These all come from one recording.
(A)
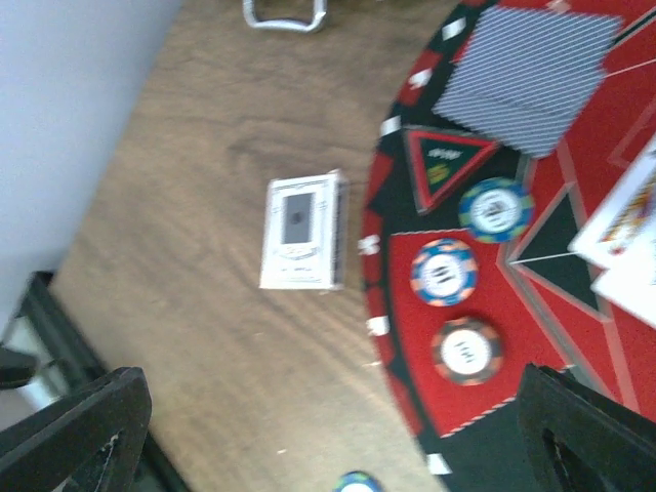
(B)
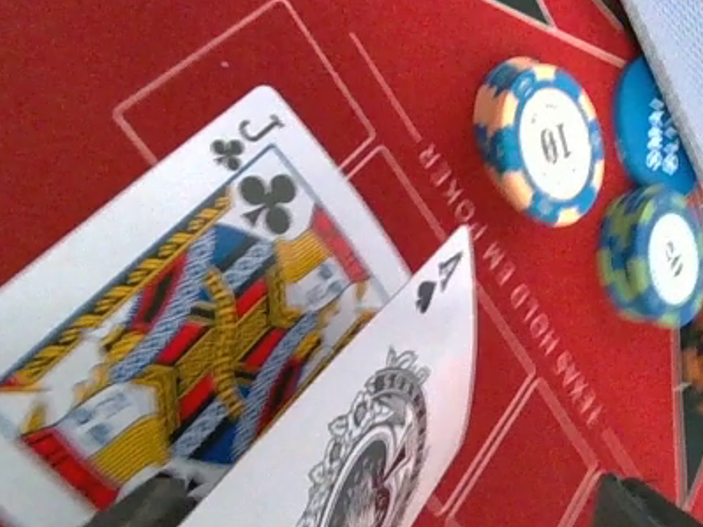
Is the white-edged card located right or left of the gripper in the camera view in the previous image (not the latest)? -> right
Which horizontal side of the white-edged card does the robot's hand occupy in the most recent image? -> right
